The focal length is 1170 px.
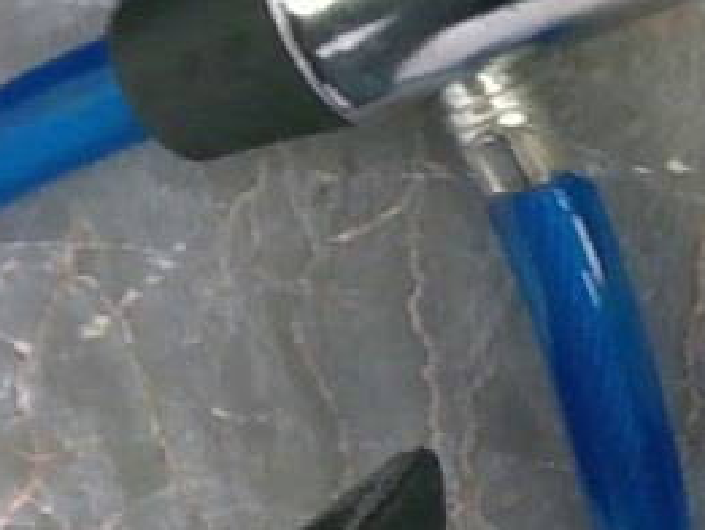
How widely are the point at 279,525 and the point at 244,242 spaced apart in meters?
0.04

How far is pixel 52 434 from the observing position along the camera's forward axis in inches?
6.97

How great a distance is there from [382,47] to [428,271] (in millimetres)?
39

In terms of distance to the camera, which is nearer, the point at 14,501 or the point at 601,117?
the point at 601,117

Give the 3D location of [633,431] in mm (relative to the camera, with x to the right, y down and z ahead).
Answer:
(32, 19, 132)

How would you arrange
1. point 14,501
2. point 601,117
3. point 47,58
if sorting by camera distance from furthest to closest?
point 14,501 > point 47,58 > point 601,117

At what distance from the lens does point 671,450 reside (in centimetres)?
13.6

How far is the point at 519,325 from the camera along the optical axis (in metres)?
0.15

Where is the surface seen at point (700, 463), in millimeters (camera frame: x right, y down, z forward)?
(45, 26, 146)

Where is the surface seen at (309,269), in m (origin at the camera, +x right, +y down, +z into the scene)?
(-0.005, 0.001, 0.156)

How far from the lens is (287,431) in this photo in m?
0.17

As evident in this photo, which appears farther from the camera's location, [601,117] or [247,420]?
[247,420]

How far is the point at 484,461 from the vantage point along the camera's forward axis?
15.6 cm

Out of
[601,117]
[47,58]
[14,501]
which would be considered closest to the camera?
[601,117]

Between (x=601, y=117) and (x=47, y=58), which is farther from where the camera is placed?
(x=47, y=58)

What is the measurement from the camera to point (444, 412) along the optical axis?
0.511ft

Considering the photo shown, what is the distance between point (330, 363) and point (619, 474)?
0.04 meters

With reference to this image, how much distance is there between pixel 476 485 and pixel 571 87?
0.181ft

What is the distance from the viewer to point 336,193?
0.15 metres

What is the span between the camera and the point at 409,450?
0.523 feet

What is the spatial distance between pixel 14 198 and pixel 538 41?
0.226ft

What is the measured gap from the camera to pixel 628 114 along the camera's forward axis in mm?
136
